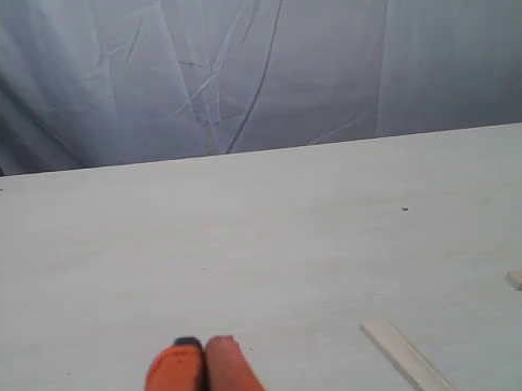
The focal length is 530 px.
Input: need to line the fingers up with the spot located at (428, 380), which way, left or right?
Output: right
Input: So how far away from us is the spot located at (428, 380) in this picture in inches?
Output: 13.5
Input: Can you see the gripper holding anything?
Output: Nothing clearly visible
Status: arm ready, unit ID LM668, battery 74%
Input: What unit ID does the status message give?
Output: LM668
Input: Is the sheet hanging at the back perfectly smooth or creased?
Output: The sheet at the back is creased.
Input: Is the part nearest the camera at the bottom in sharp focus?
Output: No, it's blurry
